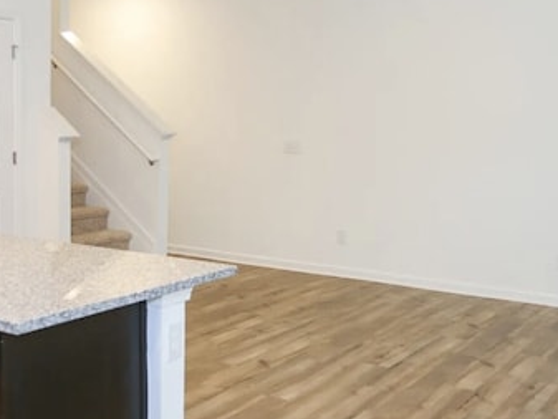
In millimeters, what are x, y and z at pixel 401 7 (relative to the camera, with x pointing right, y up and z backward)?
(1005, 1659, -6547)

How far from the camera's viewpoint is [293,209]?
728 centimetres

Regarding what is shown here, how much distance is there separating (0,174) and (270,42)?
2.86 m

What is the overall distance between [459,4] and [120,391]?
189 inches

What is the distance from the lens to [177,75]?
7793mm

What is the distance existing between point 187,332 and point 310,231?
7.77ft

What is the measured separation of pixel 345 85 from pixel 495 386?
3.37 m

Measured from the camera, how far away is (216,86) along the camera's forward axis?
7600 millimetres

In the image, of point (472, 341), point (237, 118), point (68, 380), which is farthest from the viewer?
point (237, 118)

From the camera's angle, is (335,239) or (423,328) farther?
(335,239)

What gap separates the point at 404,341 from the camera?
16.6 ft

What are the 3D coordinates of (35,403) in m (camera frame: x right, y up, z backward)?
(-0.67, -0.53, -2.19)

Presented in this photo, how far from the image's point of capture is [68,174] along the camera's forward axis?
223 inches

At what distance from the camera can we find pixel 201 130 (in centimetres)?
775

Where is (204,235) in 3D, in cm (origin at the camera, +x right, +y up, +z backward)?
(-73, -26, -783)

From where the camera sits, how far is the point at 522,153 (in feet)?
20.1

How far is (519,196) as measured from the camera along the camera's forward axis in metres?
6.18

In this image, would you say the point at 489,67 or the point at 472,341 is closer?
the point at 472,341

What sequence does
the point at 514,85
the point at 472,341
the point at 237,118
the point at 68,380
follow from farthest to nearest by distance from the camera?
the point at 237,118 → the point at 514,85 → the point at 472,341 → the point at 68,380

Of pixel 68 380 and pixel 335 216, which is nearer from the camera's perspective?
pixel 68 380

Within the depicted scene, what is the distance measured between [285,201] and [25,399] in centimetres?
525

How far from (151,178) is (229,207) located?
1.13 m

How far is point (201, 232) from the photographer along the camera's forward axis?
7.85 meters
